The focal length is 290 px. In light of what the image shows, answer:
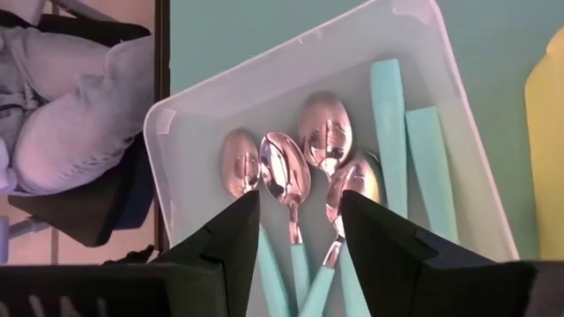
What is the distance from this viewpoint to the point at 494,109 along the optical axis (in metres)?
0.165

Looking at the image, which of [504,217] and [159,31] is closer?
[504,217]

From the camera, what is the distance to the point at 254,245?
91 mm

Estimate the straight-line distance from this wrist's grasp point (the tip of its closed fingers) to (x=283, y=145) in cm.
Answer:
9.8

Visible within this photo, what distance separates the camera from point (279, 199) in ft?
0.692

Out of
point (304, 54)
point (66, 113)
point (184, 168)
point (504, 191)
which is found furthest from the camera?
point (66, 113)

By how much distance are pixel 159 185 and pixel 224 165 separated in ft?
0.195

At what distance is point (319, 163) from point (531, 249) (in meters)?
0.130

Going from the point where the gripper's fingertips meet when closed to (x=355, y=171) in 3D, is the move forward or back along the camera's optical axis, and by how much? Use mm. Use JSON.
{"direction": "forward", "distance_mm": 83}

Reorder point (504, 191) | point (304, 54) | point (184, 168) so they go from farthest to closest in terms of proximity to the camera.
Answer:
point (184, 168)
point (304, 54)
point (504, 191)

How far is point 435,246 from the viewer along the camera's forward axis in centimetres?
6.6

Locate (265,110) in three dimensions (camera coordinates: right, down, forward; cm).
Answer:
(-1.1, -3.7, 22.3)

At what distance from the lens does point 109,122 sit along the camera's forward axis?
1.828 ft

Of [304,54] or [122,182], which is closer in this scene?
[304,54]

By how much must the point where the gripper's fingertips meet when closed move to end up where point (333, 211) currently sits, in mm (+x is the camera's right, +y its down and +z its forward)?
(26, 18, 87)

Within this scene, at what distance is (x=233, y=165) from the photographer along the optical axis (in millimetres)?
230

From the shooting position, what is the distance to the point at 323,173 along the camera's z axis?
20.2cm

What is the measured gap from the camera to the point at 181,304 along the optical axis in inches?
1.47

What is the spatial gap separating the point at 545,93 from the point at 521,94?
0.021 metres

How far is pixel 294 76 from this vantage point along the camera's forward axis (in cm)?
21.0

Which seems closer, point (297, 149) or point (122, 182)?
point (297, 149)

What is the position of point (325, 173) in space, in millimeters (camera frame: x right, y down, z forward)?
(31, 10, 199)

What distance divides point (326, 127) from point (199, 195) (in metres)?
0.125

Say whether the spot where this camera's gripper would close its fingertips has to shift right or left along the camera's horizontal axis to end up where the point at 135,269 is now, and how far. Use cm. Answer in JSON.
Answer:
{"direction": "left", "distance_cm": 2.9}

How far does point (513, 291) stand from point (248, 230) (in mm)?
58

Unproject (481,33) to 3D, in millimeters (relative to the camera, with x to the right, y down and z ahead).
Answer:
(118, -74, 166)

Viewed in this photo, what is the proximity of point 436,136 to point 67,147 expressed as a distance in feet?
2.165
